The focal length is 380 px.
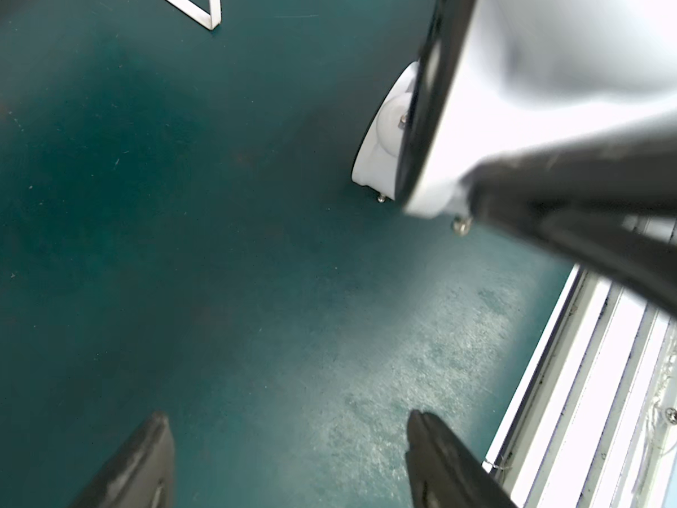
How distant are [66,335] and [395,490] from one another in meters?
0.23

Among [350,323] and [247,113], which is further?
[247,113]

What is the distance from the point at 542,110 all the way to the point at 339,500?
0.794 feet

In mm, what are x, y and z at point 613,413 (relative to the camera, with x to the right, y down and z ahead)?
(192, 104, 304)

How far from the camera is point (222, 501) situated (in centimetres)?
23.3

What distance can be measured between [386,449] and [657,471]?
0.19 meters

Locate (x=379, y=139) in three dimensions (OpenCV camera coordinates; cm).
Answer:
(2.3, -6.5, 22.6)

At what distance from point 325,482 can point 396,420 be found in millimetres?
58

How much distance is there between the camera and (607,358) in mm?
315

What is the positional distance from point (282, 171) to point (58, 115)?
178 mm

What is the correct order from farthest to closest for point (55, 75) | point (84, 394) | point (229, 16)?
point (229, 16) > point (55, 75) > point (84, 394)

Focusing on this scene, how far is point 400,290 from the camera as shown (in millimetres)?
291

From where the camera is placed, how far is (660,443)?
0.991 ft

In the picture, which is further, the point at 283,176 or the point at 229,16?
the point at 229,16

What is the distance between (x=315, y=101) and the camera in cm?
31.5

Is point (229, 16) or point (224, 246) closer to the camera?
point (224, 246)

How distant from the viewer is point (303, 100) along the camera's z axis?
31.3 cm

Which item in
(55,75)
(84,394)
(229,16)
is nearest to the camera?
(84,394)

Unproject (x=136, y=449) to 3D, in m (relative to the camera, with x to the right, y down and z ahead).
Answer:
(-0.044, 0.039, 0.081)

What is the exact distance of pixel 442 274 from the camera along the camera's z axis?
302 millimetres

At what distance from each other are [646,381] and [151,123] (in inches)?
16.29

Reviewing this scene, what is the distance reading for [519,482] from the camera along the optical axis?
277 millimetres

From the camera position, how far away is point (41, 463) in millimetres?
214
